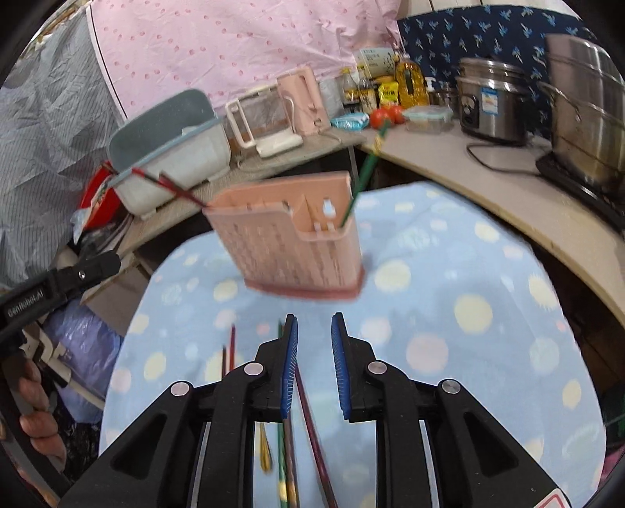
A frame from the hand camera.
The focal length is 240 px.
please estimate depth for the holder seen at (289, 242)
Use millimetres. Digits only.
Answer:
267
please estimate depth for the spot at pixel (117, 345)
Use millimetres. Digits only.
Answer:
735
please estimate depth for the dark red chopstick seen at (313, 430)
Use millimetres. Digits only.
Answer:
197
please estimate depth for the spot at pixel (500, 266)
Use millimetres. Digits only.
Answer:
274
please estimate depth for the spot at pixel (424, 233)
Use millimetres. Digits only.
Answer:
362
please estimate depth for the spot at pixel (271, 237)
Use millimetres. Digits only.
Answer:
269
Depth check: which is nearer the camera, the spot at pixel (140, 326) or the spot at pixel (436, 349)?
Answer:
spot at pixel (436, 349)
Depth reading at the spot at pixel (292, 279)? Use millimetres. Digits only.
Answer:
313
